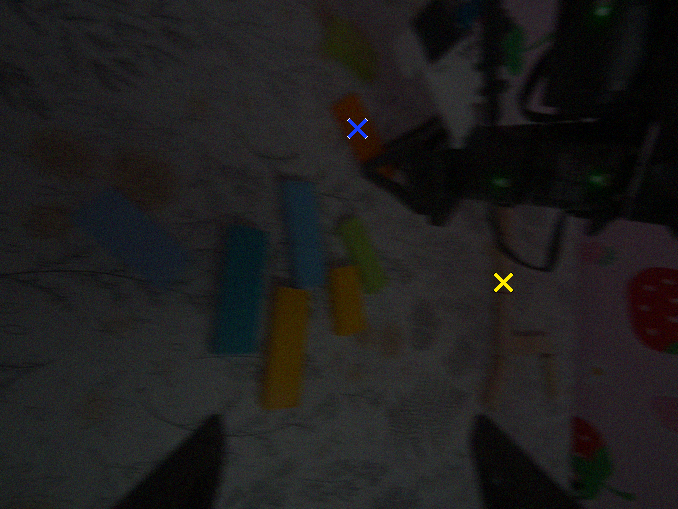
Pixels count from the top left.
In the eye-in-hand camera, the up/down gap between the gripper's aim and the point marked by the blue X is 7 centimeters up.
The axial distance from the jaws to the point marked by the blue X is 25 centimeters.
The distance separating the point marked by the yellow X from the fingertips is 43 centimeters.
